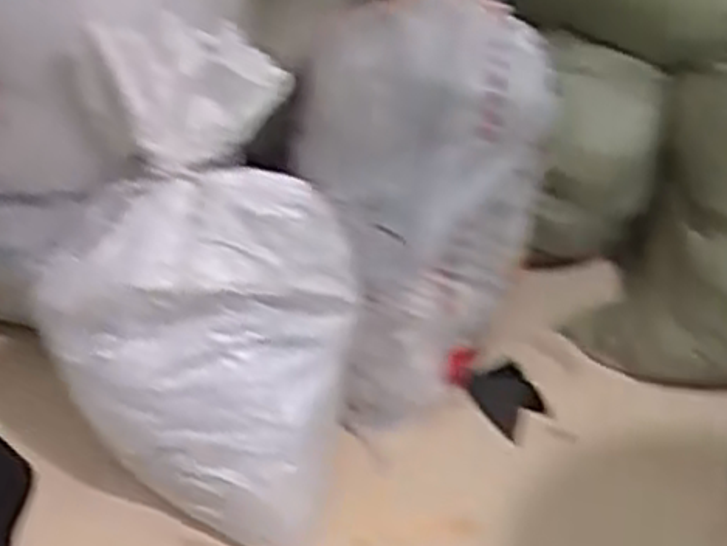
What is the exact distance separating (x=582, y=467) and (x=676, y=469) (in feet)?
0.408

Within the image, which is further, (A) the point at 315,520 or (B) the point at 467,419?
(B) the point at 467,419

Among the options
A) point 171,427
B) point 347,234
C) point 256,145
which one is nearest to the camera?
point 171,427

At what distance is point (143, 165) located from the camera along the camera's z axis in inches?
53.15

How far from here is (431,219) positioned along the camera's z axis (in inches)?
53.44

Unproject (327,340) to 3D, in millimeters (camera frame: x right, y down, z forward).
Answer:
(-42, 80, 1304)

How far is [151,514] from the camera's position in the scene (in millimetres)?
1355

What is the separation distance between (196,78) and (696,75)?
0.683 meters

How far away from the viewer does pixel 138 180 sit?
130.8 cm

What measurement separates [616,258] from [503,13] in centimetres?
42.5

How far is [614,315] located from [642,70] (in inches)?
13.79

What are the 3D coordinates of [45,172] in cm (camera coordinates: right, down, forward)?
(-40.2, -12.7, 142.8)

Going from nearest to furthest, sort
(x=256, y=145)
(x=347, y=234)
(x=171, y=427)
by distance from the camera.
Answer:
(x=171, y=427)
(x=347, y=234)
(x=256, y=145)

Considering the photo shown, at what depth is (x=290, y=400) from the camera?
50.63 inches

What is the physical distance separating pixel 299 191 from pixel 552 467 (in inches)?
19.85

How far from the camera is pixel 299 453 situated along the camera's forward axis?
1.298 m

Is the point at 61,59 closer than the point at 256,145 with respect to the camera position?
Yes

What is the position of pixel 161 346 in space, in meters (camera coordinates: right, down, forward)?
(-0.225, 0.082, 1.248)

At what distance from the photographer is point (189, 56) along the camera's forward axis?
133.0 centimetres

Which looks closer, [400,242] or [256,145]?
[400,242]

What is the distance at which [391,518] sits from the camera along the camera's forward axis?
4.325ft

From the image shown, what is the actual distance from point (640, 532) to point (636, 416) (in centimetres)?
15.4

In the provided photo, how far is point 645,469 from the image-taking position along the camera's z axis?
4.659 feet
